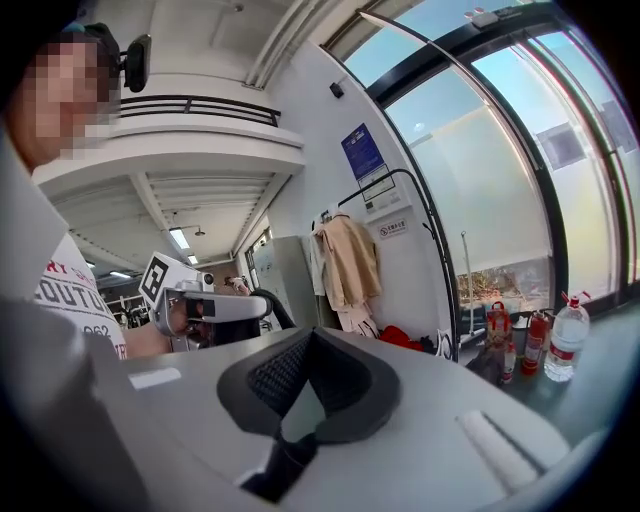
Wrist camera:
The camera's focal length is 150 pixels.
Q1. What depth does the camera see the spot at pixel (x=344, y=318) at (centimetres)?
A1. 124.6 centimetres.

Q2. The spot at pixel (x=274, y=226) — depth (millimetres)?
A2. 2802 millimetres.

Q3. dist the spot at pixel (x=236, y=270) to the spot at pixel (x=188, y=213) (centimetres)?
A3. 335.3 centimetres.

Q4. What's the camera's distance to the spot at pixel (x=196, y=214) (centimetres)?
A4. 244.4 centimetres.

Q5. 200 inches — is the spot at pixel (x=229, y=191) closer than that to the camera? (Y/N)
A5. Y.

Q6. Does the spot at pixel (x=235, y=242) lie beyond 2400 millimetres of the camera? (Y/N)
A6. Y.

